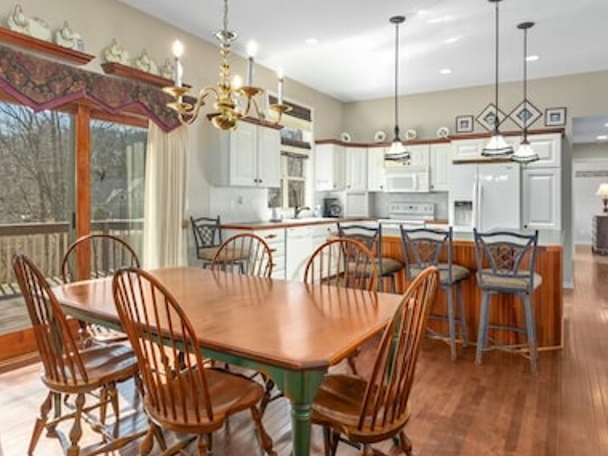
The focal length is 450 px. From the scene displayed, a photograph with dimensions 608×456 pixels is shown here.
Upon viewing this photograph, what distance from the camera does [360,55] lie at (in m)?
5.56

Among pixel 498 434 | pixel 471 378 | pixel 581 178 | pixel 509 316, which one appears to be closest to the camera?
pixel 498 434

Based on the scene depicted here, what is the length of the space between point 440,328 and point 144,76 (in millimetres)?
3603

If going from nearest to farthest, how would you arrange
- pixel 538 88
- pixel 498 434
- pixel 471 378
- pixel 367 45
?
1. pixel 498 434
2. pixel 471 378
3. pixel 367 45
4. pixel 538 88

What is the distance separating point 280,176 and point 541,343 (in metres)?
3.80

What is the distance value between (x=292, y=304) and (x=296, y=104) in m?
5.07

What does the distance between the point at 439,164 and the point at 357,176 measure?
1.35 m

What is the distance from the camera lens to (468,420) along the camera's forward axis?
262 centimetres

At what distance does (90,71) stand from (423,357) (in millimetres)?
3682

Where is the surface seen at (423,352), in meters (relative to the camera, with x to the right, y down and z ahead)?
(0.97, 1.01, 3.76)

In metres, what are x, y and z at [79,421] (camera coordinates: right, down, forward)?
(-0.95, 0.81, 1.92)

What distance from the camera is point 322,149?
284 inches

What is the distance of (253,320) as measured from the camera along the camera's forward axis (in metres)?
1.89

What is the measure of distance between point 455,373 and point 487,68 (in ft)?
14.8

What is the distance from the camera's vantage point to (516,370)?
133 inches

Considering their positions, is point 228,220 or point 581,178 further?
point 581,178

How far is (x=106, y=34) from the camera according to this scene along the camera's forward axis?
12.8 feet

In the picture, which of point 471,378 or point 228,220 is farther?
point 228,220

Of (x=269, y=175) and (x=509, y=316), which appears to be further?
(x=269, y=175)

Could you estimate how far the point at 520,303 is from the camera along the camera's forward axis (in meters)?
3.75

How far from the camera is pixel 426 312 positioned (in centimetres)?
172

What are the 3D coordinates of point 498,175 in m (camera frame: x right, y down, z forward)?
(2.65, -0.74, 6.17)

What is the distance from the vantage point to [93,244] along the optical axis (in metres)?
3.99
